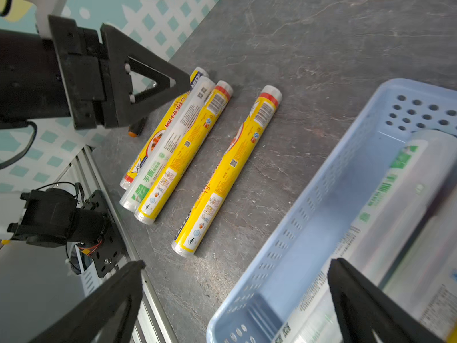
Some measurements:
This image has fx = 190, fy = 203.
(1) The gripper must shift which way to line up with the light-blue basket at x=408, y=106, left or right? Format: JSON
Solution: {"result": "right"}
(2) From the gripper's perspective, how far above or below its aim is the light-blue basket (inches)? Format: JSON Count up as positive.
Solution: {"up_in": 1.8}
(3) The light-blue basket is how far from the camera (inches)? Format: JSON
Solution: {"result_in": 8.8}
